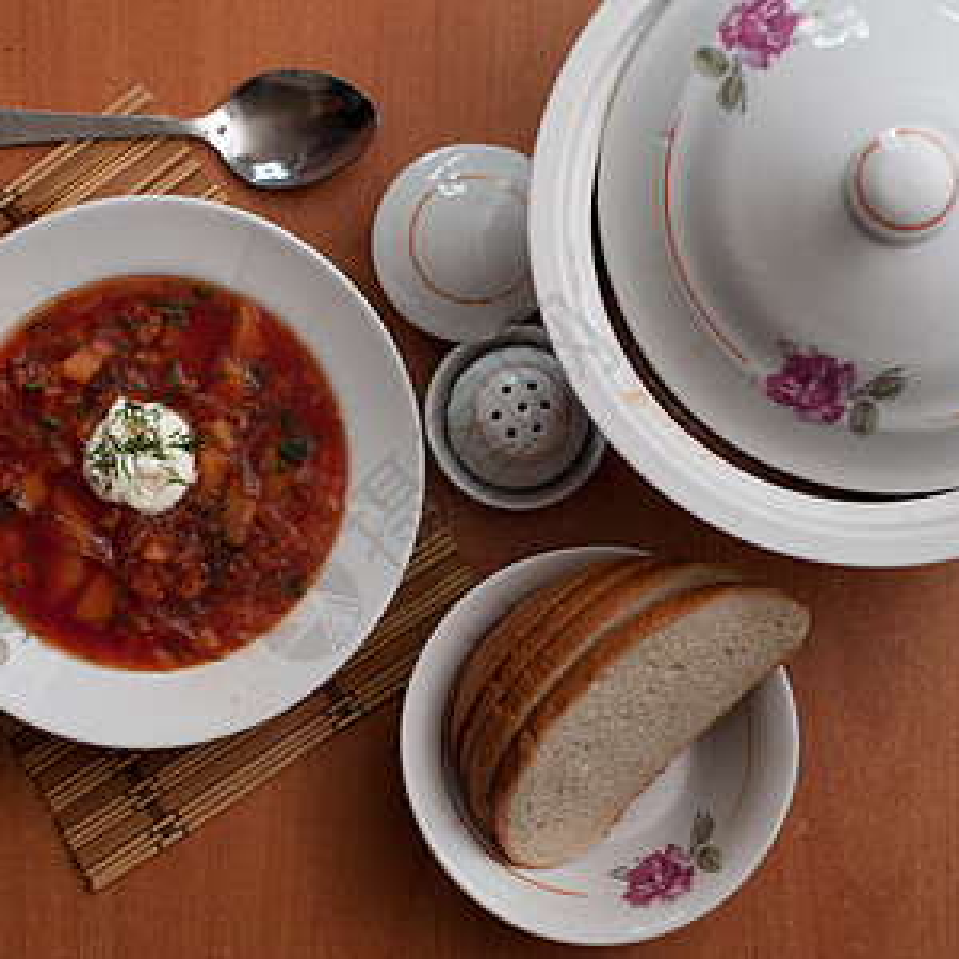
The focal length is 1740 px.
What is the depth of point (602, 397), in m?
0.56
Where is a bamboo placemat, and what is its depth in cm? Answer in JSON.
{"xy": [68, 771], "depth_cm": 68.6}
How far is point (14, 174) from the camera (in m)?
0.68
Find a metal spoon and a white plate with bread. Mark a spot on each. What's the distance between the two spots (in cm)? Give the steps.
Metal spoon: at (238, 129), depth ≈ 68.4 cm
White plate with bread: at (605, 740), depth ≈ 65.7 cm
Offset across the image ≈ 27.6 cm
Depth offset = 68.4 − 65.7 = 2.7 cm
Distance = √(offset across the image² + depth offset²) = √(27.6² + 2.7²) = 27.7 cm
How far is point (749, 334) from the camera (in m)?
0.55
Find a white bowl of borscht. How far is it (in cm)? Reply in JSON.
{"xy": [145, 474], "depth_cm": 64.6}
